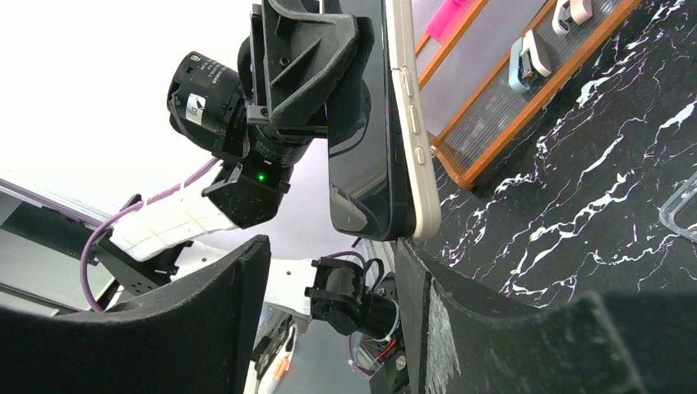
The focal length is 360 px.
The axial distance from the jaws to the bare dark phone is 1.5 centimeters.
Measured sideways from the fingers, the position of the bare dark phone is 1.7 centimeters right.
